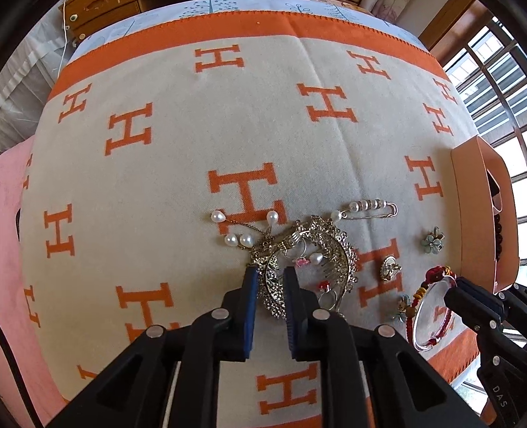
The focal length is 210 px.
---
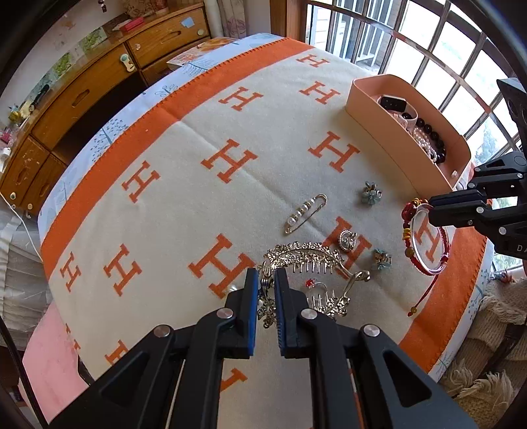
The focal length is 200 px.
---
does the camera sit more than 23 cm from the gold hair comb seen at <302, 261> nope
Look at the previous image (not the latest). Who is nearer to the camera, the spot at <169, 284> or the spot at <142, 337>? Going with the spot at <142, 337>.
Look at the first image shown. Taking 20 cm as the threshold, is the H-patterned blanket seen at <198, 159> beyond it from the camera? nope
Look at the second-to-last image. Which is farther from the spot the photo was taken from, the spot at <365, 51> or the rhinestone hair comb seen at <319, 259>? That's the spot at <365, 51>.
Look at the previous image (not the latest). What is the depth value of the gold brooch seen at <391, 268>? It's about 13.7 cm away.
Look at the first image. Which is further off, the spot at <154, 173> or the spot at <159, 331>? Looks like the spot at <154, 173>.
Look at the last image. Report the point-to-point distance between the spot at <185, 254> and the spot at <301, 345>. The distance is about 14.7 cm.
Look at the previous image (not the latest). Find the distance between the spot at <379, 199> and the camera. The depth is 15.1 cm.
